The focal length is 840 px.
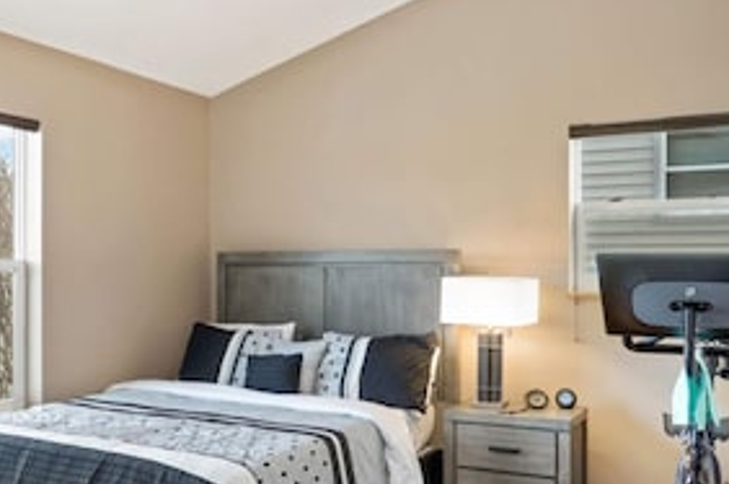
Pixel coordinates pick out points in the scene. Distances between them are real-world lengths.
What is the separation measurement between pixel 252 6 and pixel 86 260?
63.9 inches

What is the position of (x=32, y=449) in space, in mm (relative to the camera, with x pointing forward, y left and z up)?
(3103, 1282, -797)

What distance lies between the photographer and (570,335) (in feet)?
14.4

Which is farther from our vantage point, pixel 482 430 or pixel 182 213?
pixel 182 213

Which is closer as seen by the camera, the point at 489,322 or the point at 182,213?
the point at 489,322

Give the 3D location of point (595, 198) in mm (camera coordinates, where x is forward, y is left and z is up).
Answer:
(4425, -1178, 220)

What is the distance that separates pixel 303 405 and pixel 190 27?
2100 millimetres

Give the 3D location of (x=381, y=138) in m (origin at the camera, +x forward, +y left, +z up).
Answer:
(4.90, -0.08, 0.59)

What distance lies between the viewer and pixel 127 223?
4.77 meters

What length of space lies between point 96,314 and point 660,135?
3096 millimetres

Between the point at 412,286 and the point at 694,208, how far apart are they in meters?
1.46

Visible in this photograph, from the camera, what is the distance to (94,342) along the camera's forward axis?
4497 mm

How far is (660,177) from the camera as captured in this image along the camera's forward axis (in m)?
4.31

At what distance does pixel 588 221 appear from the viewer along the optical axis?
14.5ft

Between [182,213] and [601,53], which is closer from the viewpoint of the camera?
[601,53]

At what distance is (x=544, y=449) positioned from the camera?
393 cm

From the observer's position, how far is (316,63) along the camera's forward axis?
5.11m

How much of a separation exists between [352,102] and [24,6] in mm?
1917

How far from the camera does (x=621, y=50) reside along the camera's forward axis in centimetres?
433

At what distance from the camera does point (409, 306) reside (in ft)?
15.2

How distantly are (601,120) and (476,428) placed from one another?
1.67 metres
